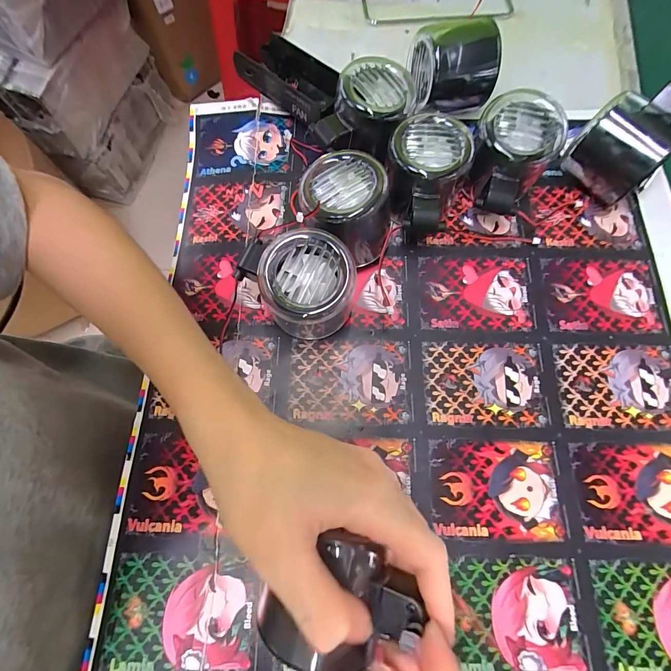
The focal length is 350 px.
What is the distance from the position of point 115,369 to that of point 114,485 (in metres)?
0.131

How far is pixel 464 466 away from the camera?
0.220m

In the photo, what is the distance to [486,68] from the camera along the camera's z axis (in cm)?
27.4

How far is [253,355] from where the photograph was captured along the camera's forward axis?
0.239m

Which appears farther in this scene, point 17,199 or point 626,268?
point 626,268

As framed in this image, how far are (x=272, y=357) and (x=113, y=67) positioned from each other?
132.3 cm

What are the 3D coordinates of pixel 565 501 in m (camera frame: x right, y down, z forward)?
(0.143, 0.103, 0.215)

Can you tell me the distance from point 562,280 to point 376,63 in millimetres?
205

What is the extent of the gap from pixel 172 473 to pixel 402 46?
0.432m

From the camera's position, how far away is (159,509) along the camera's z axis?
0.680ft

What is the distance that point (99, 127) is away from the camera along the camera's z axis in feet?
3.256

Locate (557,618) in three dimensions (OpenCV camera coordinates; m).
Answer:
(0.126, 0.161, 0.196)

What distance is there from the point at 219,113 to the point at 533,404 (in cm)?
34.9

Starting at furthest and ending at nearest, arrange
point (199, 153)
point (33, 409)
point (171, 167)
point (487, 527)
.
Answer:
point (171, 167) → point (199, 153) → point (487, 527) → point (33, 409)

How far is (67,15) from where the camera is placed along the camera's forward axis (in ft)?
2.962

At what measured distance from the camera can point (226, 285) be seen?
0.255m

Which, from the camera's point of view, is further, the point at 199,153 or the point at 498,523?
the point at 199,153

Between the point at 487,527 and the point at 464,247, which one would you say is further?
the point at 464,247

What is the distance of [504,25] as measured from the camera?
335mm

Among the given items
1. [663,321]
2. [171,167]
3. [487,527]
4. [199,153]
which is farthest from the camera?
[171,167]

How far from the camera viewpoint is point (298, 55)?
0.311 meters

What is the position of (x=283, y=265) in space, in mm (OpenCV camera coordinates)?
(-31, -41, 205)

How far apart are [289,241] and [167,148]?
1.502 m
